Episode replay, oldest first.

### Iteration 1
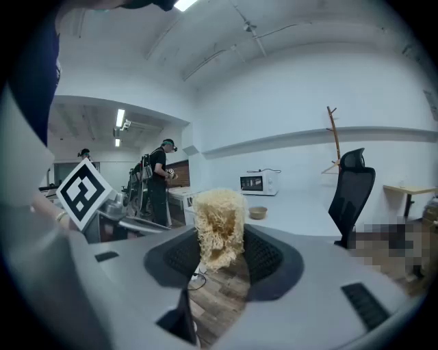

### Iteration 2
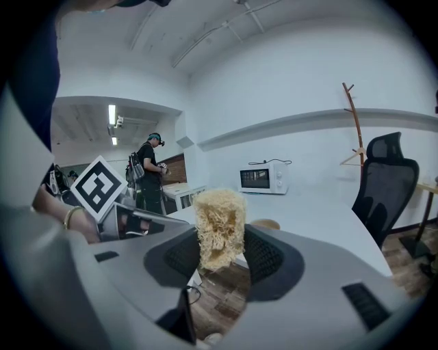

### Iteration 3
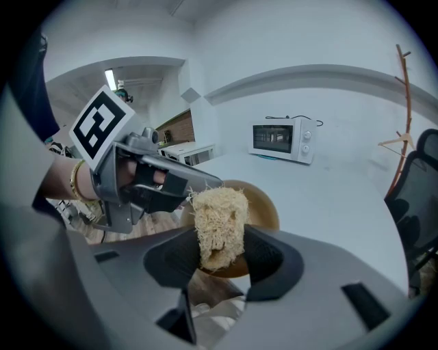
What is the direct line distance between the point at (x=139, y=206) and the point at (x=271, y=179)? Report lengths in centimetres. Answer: 44.2
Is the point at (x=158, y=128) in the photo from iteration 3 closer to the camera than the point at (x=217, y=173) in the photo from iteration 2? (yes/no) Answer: No.
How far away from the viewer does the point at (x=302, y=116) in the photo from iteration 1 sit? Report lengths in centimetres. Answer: 100.4
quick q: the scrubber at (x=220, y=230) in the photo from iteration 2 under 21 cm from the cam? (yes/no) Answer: Yes.
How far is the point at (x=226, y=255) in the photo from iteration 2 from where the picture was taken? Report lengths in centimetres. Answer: 9.3
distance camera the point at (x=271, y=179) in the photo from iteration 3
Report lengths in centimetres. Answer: 41.4
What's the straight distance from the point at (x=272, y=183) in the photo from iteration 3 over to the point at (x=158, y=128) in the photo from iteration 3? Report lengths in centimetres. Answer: 491.4
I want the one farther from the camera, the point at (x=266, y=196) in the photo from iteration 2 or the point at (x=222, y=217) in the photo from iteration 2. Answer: point at (x=266, y=196) in the photo from iteration 2
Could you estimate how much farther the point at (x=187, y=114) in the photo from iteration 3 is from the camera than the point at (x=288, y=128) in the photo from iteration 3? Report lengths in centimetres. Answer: 155.5
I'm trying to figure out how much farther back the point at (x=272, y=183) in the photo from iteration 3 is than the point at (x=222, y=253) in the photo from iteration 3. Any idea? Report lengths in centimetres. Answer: 30.0
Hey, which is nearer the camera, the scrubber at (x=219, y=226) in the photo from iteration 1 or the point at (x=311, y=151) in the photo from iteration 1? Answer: scrubber at (x=219, y=226) in the photo from iteration 1
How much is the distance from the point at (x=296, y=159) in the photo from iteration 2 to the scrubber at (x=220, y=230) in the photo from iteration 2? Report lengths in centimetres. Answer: 125.8
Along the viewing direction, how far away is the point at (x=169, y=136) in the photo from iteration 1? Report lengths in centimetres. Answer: 297.0
